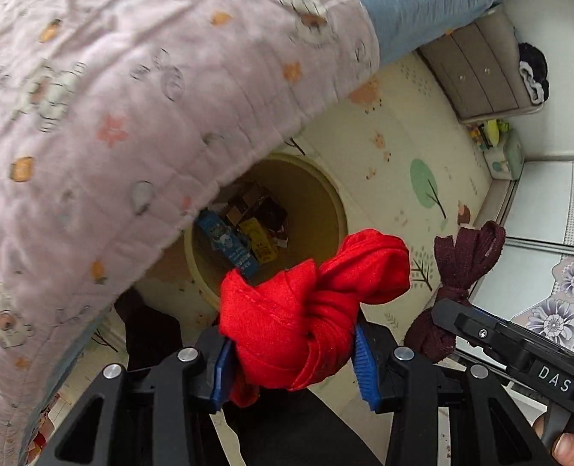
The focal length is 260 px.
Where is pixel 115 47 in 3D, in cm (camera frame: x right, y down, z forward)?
(-10.7, -11.5, 10.6)

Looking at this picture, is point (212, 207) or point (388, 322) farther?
point (388, 322)

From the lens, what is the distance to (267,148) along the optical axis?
193 millimetres

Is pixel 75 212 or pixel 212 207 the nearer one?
pixel 75 212

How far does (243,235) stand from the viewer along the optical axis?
630 mm

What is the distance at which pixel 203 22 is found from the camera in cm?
12.1

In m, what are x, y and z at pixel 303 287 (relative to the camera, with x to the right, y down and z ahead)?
(0.006, 0.018, 0.088)

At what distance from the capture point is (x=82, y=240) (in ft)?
0.41

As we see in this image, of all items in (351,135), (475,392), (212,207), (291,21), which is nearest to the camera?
(475,392)

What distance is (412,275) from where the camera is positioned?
0.91 meters

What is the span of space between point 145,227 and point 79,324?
0.324 feet

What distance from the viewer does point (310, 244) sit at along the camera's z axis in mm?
575

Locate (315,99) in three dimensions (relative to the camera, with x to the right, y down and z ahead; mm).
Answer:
(22, -107, 190)

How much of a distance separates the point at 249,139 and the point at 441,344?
185mm

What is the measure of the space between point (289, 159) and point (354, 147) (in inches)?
16.57

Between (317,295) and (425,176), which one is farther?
(425,176)

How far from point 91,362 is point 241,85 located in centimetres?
81.0

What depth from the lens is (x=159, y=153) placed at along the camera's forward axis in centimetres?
13.7

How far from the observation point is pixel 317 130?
28.37 inches

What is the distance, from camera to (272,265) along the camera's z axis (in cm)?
64.7

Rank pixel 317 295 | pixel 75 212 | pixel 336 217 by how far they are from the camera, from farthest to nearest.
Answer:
pixel 336 217 → pixel 75 212 → pixel 317 295

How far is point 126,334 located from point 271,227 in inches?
18.59

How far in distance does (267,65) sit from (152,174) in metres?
0.10
